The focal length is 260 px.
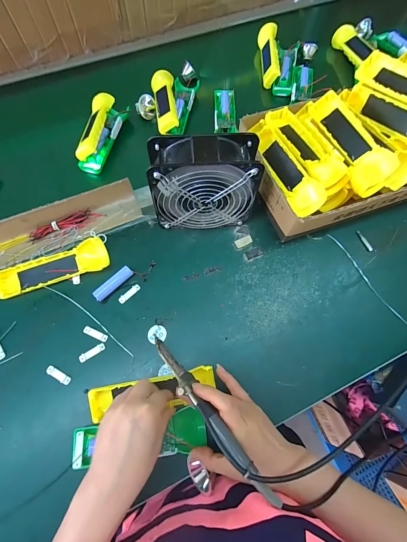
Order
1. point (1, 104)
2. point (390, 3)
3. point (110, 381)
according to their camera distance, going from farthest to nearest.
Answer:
point (390, 3) > point (1, 104) > point (110, 381)

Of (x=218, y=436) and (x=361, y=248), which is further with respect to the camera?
(x=361, y=248)

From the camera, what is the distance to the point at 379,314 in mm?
417

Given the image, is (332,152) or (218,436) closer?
(218,436)

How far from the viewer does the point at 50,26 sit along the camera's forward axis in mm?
578

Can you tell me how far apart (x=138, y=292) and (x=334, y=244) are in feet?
1.120

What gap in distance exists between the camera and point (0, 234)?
42.1 cm

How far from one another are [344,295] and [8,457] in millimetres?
527

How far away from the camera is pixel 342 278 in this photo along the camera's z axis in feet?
1.422

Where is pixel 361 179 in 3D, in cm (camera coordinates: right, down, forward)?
(25.2, -14.5, 41.8)

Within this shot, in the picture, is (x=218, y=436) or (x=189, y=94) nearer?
(x=218, y=436)

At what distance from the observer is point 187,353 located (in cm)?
38.5

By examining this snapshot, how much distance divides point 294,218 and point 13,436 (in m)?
0.489

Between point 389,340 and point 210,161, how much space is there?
377 mm

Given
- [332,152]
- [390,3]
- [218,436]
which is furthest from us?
[390,3]

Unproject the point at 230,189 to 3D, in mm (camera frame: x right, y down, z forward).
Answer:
(37, -112, 360)

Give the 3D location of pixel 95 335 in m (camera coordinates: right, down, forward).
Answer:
(-0.159, 0.096, 0.387)

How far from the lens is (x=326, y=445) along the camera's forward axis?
0.954 metres

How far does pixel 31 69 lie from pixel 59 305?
60.7cm

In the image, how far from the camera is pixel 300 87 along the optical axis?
57.4cm

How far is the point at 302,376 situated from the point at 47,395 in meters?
0.360

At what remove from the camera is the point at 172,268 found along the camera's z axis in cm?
43.0

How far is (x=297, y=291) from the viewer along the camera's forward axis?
424 mm
